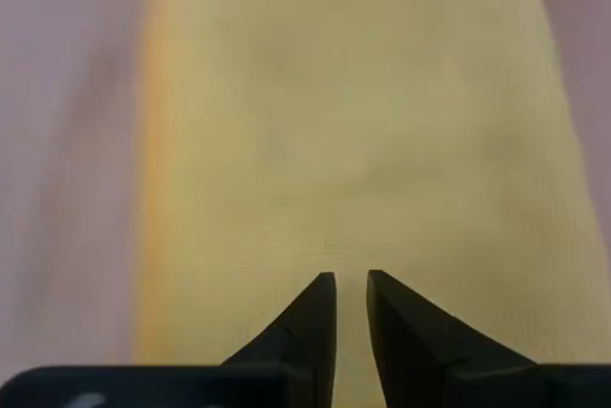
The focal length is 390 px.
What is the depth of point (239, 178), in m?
0.146
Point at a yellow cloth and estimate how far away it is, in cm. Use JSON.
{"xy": [361, 146], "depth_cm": 14.3}
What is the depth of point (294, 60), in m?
0.153
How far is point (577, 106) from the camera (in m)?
0.141
